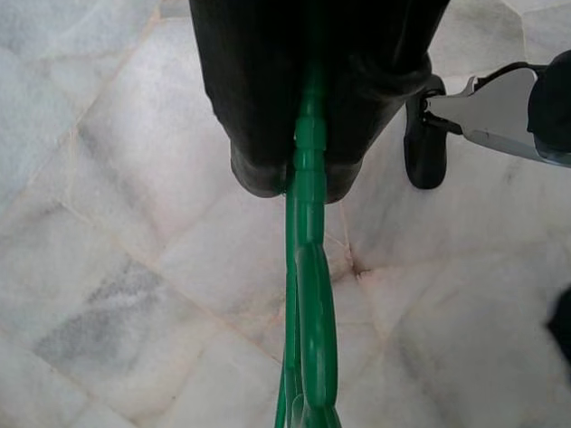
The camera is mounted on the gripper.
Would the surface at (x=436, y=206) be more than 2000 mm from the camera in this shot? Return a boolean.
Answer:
False
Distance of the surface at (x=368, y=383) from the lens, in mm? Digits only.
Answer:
641
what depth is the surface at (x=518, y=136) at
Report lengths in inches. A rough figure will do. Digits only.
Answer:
14
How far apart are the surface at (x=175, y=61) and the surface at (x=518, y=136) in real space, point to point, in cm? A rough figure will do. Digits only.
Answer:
53
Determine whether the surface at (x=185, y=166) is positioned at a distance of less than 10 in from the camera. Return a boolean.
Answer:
False
